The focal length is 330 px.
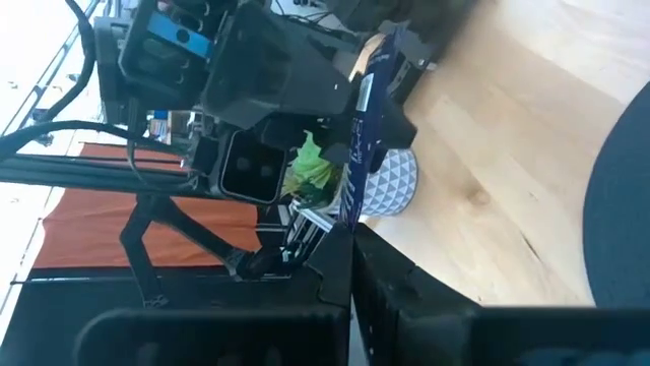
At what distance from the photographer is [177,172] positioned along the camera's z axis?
0.542 m

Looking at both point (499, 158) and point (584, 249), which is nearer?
point (584, 249)

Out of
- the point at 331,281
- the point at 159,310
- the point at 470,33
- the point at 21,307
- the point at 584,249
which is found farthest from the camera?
the point at 21,307

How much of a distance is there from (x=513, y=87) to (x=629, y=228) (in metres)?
0.178

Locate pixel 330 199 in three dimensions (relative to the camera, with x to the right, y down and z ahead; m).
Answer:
(0.008, 0.023, 0.459)

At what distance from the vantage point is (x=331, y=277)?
6.4 cm

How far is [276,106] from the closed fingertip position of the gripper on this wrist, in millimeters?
88

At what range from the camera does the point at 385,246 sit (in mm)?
82

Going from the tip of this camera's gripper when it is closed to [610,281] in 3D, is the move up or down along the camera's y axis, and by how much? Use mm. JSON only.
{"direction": "down", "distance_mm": 63}

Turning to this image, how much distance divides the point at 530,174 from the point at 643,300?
0.444 feet

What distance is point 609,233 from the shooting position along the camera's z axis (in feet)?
0.889

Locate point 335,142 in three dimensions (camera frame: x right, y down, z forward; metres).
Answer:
(0.007, -0.025, 0.207)

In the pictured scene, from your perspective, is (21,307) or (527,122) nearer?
(527,122)

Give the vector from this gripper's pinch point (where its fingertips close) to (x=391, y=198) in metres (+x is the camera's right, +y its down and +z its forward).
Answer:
(0.086, 0.004, 0.365)

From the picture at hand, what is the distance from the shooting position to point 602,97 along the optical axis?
28.6cm

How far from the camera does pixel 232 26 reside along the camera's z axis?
155 millimetres

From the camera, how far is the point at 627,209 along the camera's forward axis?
0.263 metres

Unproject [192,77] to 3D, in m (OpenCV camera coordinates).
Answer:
(-0.068, -0.054, 0.168)

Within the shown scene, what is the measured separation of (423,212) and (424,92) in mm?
179

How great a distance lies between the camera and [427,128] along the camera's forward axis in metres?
0.476

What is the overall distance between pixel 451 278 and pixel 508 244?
0.092 m

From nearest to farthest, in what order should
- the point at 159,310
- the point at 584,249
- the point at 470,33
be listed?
the point at 159,310 < the point at 584,249 < the point at 470,33

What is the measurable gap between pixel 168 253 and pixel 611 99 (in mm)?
1430

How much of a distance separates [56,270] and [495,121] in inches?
62.74

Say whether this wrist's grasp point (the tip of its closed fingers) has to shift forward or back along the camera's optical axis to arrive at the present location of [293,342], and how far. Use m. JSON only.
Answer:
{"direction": "back", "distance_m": 0.074}

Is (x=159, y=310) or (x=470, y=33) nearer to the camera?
(x=159, y=310)

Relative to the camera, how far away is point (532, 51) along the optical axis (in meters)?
0.346
